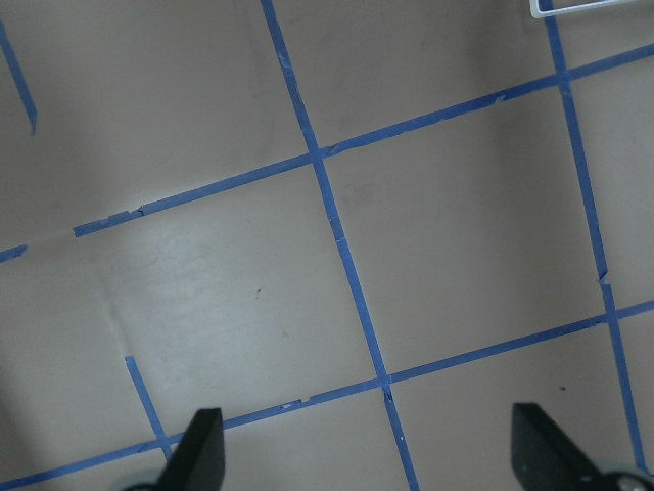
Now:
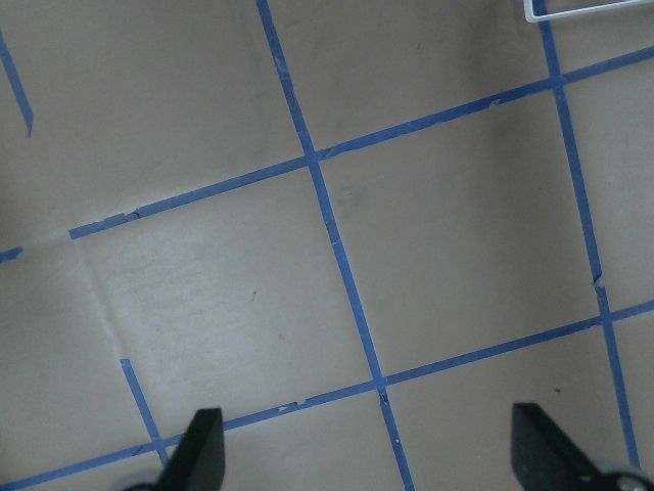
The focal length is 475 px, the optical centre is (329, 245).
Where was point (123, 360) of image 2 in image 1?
[127, 357]
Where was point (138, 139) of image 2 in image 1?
[142, 137]
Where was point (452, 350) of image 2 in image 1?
[456, 348]
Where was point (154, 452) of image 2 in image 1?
[159, 449]
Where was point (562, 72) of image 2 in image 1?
[568, 68]
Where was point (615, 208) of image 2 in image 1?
[621, 205]
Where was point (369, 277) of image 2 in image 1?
[373, 275]
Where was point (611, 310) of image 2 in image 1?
[617, 308]
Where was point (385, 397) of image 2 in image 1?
[389, 395]
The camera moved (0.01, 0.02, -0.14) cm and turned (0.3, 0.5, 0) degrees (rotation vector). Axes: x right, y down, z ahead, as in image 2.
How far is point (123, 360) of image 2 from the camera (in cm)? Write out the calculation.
Same point in image 1: (127, 357)
Lens distortion: small
With the camera's turn undone = (127, 357) rotated by (-0.3, -0.5, 0) degrees = (122, 360)
Disparity in x = 122 - 123 = -1 px, too small to triangulate
Estimated depth ≈ 49.4 cm
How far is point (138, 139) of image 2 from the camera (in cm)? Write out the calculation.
Same point in image 1: (142, 137)
Lens distortion: small
With the camera's turn undone = (142, 137) rotated by (-0.3, -0.5, 0) degrees = (137, 139)
Disparity in x = 137 - 138 = -1 px, too small to triangulate
Estimated depth ≈ 45.2 cm
